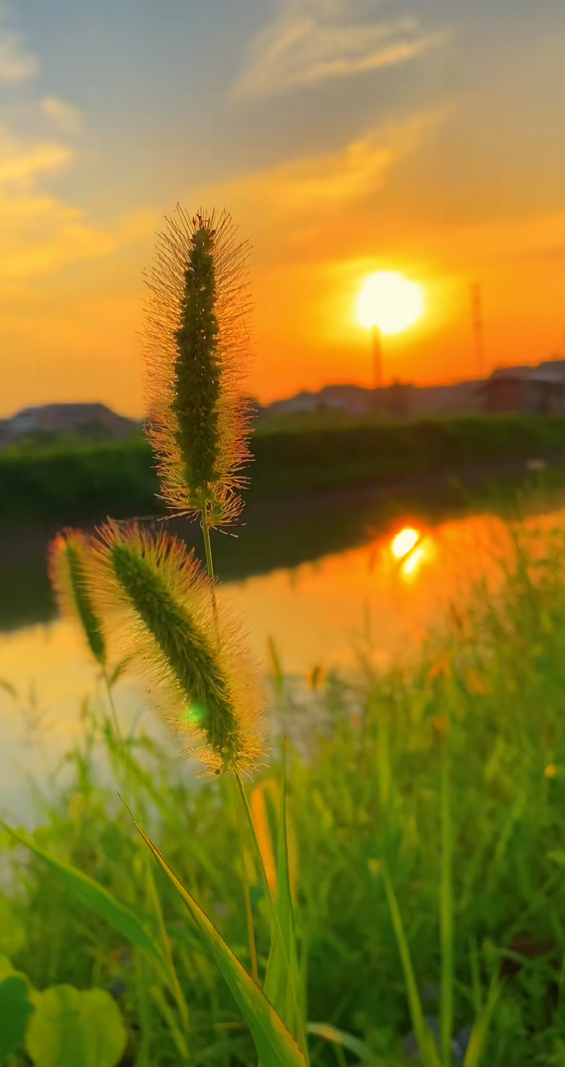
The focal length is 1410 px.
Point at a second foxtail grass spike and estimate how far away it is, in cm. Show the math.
Position in the image: (179, 642)
Edge pixels: (110, 523), (249, 768)
Apparent size = √((249 - 110)² + (768 - 523)²) = 282 px
True size ≈ 5.5 cm
Distance from the camera = focal length × true size / apparent size = 1410 × 5.5 / 282 = 27.5 cm
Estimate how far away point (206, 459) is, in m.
0.271
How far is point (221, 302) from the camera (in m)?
0.272
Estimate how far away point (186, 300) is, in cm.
27.0
